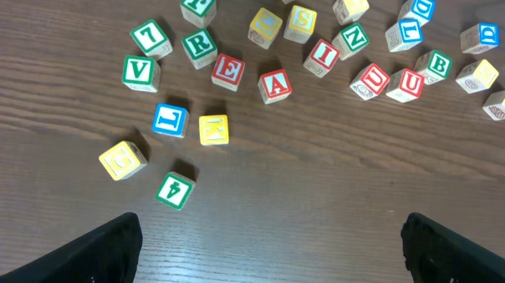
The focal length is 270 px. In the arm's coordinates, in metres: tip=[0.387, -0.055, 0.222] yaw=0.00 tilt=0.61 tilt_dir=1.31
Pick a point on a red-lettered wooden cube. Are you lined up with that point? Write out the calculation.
Red-lettered wooden cube: at (322, 58)
Going straight down, the gripper lands at: (232, 186)
Error right in the picture ≈ 0.098 m
Error up in the picture ≈ 0.150 m
Picture right, in the arm's axes = (cos(yaw), sin(yaw)) = (cos(0.00), sin(0.00)) = (1.000, 0.000)
Picture up, in the arm's axes = (-sin(yaw), cos(yaw)) = (0.000, 1.000)
Move = error right * picture right + error up * picture up = 0.098 * (1.000, 0.000) + 0.150 * (0.000, 1.000) = (0.098, 0.150) m
New position = tip + move = (0.387, -0.055) + (0.098, 0.150) = (0.485, 0.095) m
Length of the move = sqrt(0.098^2 + 0.150^2) = 0.179 m
Lined up (within 0.02 m)? 0.179 >= 0.02, so no
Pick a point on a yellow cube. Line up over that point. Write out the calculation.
Yellow cube: at (214, 123)
Going straight down, the gripper lands at: (232, 186)
Error right in the picture ≈ -0.024 m
Error up in the picture ≈ 0.069 m
Picture right, in the arm's axes = (cos(yaw), sin(yaw)) = (cos(0.00), sin(0.00)) = (1.000, 0.000)
Picture up, in the arm's axes = (-sin(yaw), cos(yaw)) = (0.000, 1.000)
Move = error right * picture right + error up * picture up = -0.024 * (1.000, 0.000) + 0.069 * (0.000, 1.000) = (-0.024, 0.069) m
New position = tip + move = (0.387, -0.055) + (-0.024, 0.069) = (0.363, 0.014) m
Length of the move = sqrt((-0.024)^2 + 0.069^2) = 0.073 m
Lined up already (within 0.02 m)? 0.073 >= 0.02, so no
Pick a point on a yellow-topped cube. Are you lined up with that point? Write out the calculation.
Yellow-topped cube: at (264, 27)
Going straight down, the gripper lands at: (232, 186)
Error right in the picture ≈ 0.029 m
Error up in the picture ≈ 0.182 m
Picture right, in the arm's axes = (cos(yaw), sin(yaw)) = (cos(0.00), sin(0.00)) = (1.000, 0.000)
Picture up, in the arm's axes = (-sin(yaw), cos(yaw)) = (0.000, 1.000)
Move = error right * picture right + error up * picture up = 0.029 * (1.000, 0.000) + 0.182 * (0.000, 1.000) = (0.029, 0.182) m
New position = tip + move = (0.387, -0.055) + (0.029, 0.182) = (0.416, 0.127) m
Length of the move = sqrt(0.029^2 + 0.182^2) = 0.184 m
Lined up (within 0.02 m)? 0.184 >= 0.02, so no
